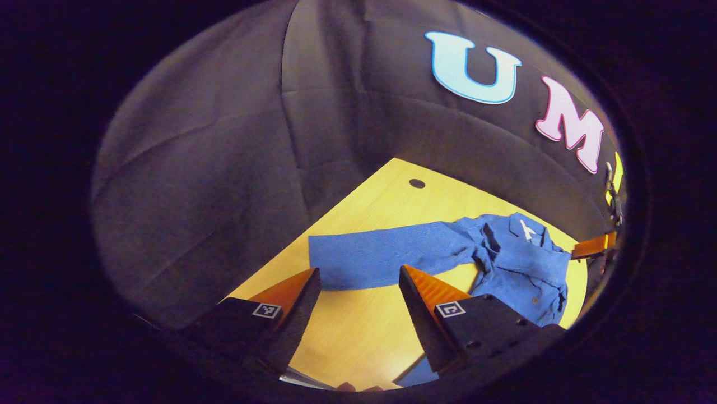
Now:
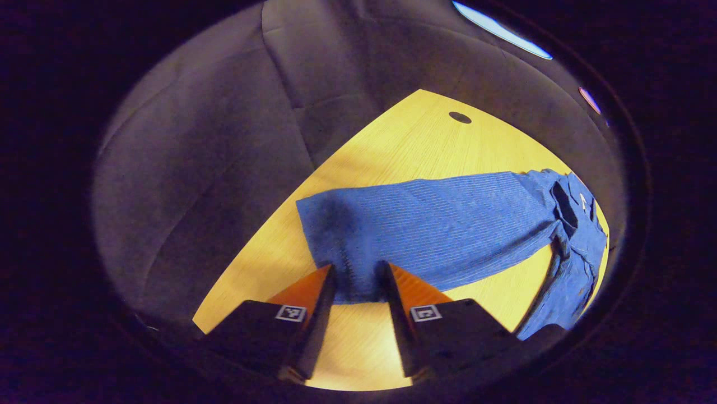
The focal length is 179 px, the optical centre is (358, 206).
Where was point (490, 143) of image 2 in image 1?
[433, 198]
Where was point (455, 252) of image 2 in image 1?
[394, 259]
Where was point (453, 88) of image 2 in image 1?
[413, 158]
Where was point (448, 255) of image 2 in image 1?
[390, 261]
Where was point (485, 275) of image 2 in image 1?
hidden
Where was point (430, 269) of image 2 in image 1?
[379, 266]
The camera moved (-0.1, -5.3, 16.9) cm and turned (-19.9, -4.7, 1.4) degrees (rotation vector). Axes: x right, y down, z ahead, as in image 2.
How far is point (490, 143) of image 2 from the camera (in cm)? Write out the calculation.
Match in image 1: (433, 198)
Lens distortion: too large to triangulate
Estimated depth ≈ 24.8 cm
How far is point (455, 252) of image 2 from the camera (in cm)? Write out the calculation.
Match in image 1: (394, 259)
Lens distortion: too large to triangulate
Estimated depth ≈ 15.2 cm
